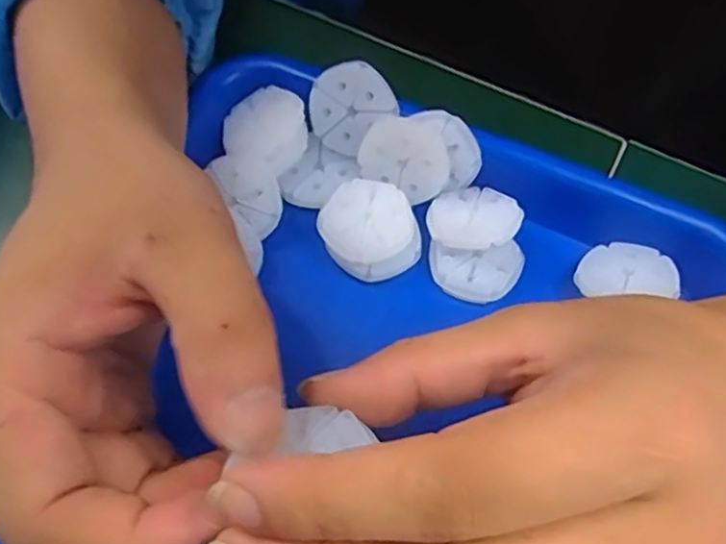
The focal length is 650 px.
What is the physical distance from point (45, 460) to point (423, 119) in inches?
7.45

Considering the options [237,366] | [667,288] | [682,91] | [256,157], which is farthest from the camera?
[682,91]

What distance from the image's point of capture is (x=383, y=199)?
0.898ft

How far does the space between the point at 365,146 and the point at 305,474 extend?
0.576 feet

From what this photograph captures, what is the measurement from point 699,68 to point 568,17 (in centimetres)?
7.1

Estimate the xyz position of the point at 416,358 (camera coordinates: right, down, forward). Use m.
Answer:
(0.014, 0.023, 0.170)

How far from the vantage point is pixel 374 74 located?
27.5 centimetres

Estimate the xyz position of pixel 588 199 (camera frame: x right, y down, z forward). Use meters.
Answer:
(0.097, -0.031, 0.282)

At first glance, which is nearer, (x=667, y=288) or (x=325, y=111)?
(x=667, y=288)

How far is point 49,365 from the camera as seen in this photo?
15.7 centimetres

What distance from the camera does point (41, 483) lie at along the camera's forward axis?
0.144 meters

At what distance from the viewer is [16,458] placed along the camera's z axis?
0.145 metres

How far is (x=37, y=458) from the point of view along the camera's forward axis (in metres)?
0.146

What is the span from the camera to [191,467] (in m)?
0.174

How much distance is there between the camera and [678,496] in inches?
4.94

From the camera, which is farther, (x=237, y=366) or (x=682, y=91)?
(x=682, y=91)

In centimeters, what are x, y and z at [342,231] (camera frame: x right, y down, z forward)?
(-0.8, -1.6, 26.6)

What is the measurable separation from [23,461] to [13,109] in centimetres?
18.2

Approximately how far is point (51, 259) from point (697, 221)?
234 mm

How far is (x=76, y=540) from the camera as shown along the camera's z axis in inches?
5.56

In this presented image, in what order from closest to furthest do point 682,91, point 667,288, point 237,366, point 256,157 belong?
point 237,366 → point 667,288 → point 256,157 → point 682,91

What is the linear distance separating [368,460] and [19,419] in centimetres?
8.3

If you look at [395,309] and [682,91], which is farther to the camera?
[682,91]
